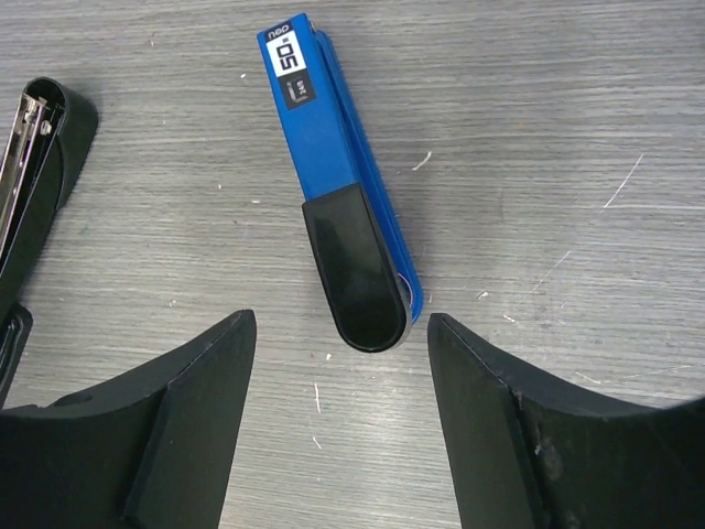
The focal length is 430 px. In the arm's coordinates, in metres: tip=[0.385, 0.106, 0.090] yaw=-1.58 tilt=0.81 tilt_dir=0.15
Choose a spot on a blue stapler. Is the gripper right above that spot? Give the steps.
Blue stapler: pixel (370, 281)
Spot straight below the gripper: (348, 312)
Error right in the picture: about 0.009 m
Error up in the picture: about 0.012 m
Picture right, in the arm's axes = (cos(yaw), sin(yaw)) = (cos(-1.58), sin(-1.58)) = (-0.009, -1.000)
Picture up, in the arm's axes = (-sin(yaw), cos(yaw)) = (1.000, -0.009)
Move = error right * picture right + error up * picture up = 0.009 * (-0.009, -1.000) + 0.012 * (1.000, -0.009) = (0.012, -0.009) m
New position = tip + move = (0.385, 0.106) + (0.012, -0.009) = (0.397, 0.097) m
Length of the move = sqrt(0.012^2 + (-0.009)^2) = 0.015 m
Lined up (within 0.02 m)? 0.015 < 0.02, so yes
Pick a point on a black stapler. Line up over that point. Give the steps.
Black stapler: pixel (55, 126)
Spot straight below the gripper: (348, 312)
Error right in the picture: about -0.163 m
Error up in the picture: about 0.087 m
Picture right, in the arm's axes = (cos(yaw), sin(yaw)) = (cos(-1.58), sin(-1.58)) = (-0.009, -1.000)
Picture up, in the arm's axes = (-sin(yaw), cos(yaw)) = (1.000, -0.009)
Move = error right * picture right + error up * picture up = -0.163 * (-0.009, -1.000) + 0.087 * (1.000, -0.009) = (0.088, 0.162) m
New position = tip + move = (0.385, 0.106) + (0.088, 0.162) = (0.473, 0.268) m
Length of the move = sqrt(0.088^2 + 0.162^2) = 0.184 m
Lined up before moving (within 0.02 m)? 0.184 >= 0.02, so no
